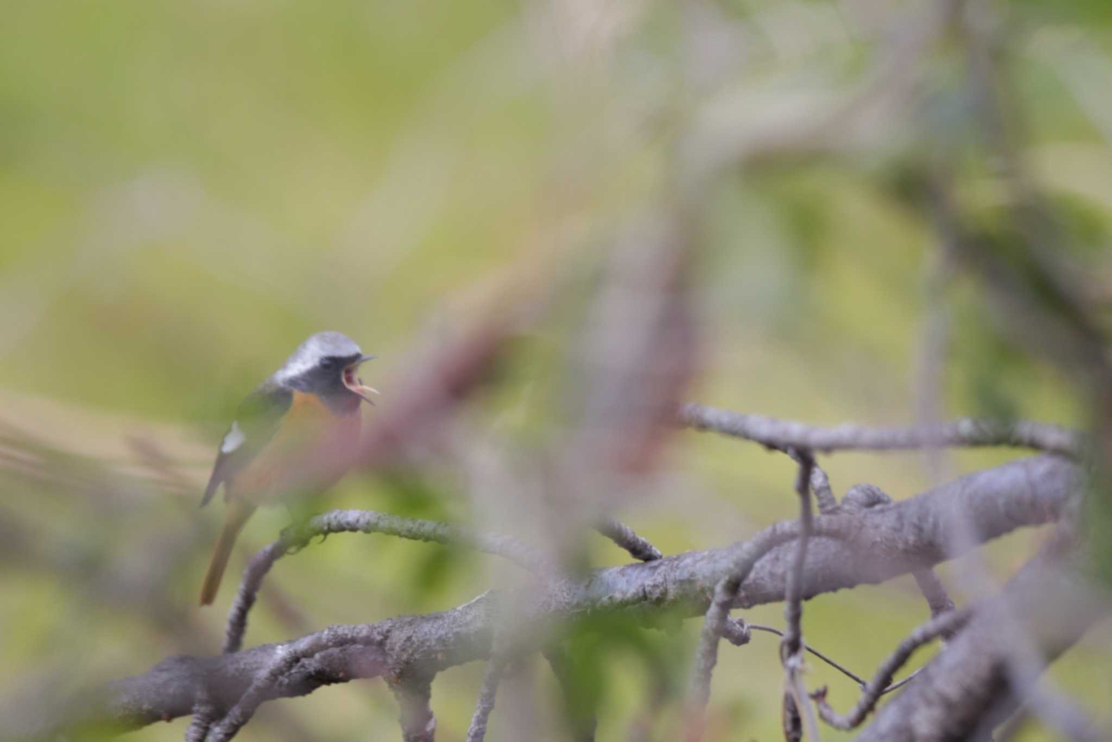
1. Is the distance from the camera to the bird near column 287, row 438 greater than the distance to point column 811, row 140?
yes
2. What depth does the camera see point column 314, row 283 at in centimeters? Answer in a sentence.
The range from the camera to point column 314, row 283 is 104.1 centimeters.
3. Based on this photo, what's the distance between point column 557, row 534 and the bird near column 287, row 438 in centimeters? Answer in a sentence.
As the crow flies, point column 557, row 534 to the bird near column 287, row 438 is 32.2 centimeters.
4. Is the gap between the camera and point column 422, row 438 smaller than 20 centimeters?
no
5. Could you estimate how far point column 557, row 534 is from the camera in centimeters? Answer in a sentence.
The z-distance from the camera to point column 557, row 534 is 46.8 centimeters.
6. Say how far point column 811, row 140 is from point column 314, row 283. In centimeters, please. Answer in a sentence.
The 3D distance between point column 811, row 140 and point column 314, row 283 comes to 57.2 centimeters.
